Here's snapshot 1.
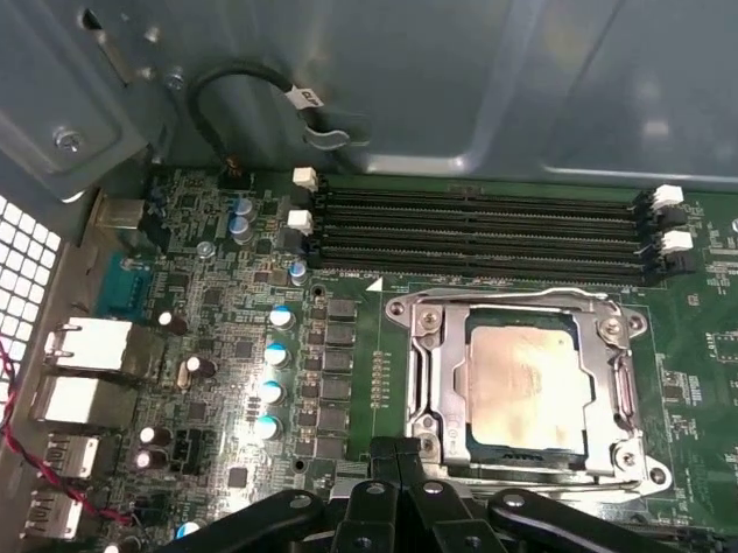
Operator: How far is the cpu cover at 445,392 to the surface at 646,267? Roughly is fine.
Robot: roughly 95 millimeters
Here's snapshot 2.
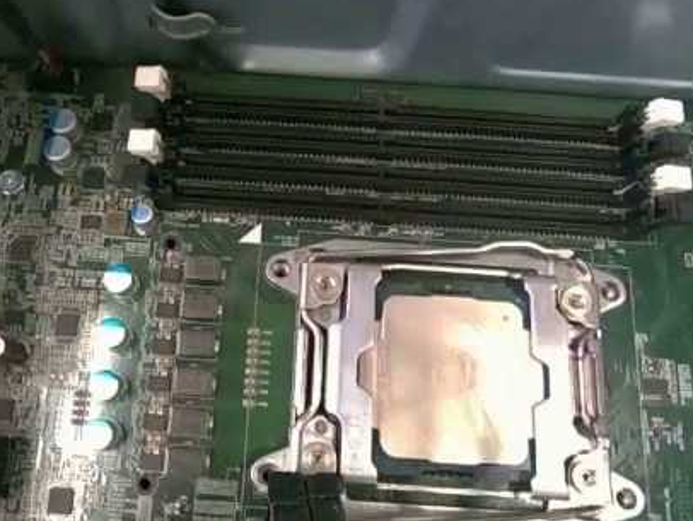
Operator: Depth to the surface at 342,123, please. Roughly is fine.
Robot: roughly 205 millimeters
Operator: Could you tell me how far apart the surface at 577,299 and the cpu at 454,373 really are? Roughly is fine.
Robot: roughly 42 millimeters
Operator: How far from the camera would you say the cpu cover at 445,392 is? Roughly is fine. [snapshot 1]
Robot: roughly 167 millimeters
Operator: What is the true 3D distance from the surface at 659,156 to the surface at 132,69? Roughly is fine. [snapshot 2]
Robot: roughly 157 millimeters
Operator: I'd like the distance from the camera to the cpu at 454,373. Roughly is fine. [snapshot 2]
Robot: roughly 184 millimeters
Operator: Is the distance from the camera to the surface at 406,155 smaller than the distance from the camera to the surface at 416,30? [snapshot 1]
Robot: no
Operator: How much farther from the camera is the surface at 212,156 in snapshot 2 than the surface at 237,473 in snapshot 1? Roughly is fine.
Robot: 33 millimeters
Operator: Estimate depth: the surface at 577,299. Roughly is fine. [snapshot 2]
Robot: roughly 196 millimeters
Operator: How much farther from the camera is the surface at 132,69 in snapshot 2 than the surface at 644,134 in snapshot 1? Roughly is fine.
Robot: 28 millimeters
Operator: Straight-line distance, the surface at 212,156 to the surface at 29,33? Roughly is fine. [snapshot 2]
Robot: roughly 61 millimeters
